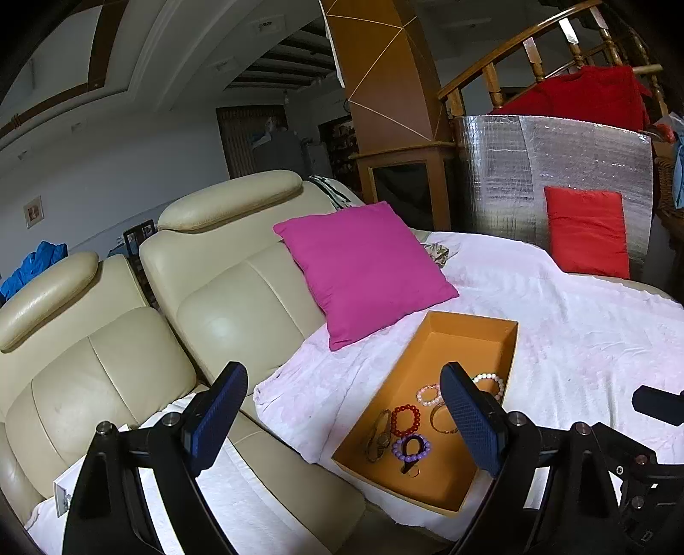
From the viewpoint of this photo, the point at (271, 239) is 771 mm away.
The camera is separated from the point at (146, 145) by 2599 mm.
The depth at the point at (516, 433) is 62 mm.
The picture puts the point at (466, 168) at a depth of 1034 mm.
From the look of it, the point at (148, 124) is 2507 mm from the camera.
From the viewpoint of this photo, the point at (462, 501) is 223 mm away.
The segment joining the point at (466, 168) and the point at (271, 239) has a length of 944 mm.
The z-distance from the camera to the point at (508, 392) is 370 mm.
